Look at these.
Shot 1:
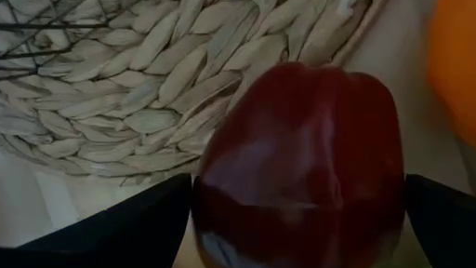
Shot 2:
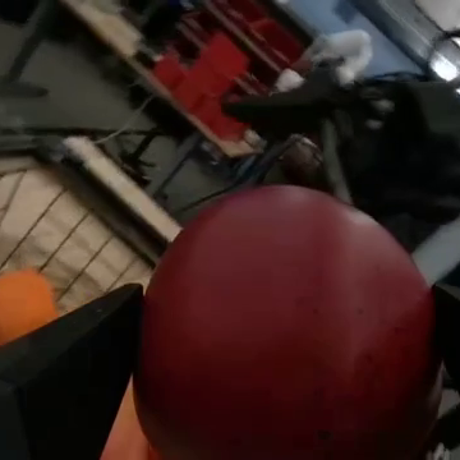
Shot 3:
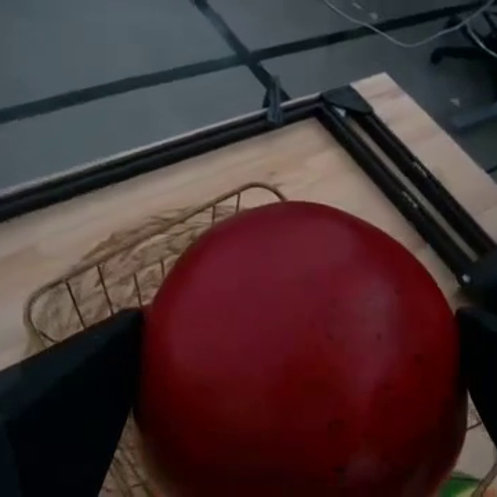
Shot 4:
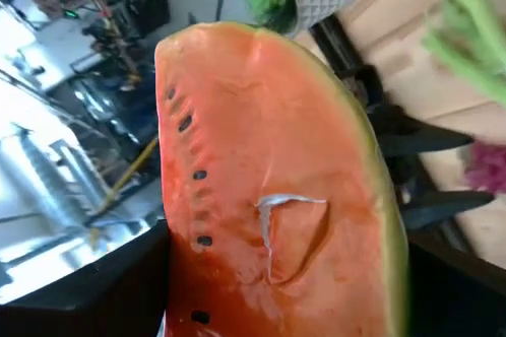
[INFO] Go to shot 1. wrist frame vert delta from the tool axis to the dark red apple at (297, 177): up: 1.5 centimetres
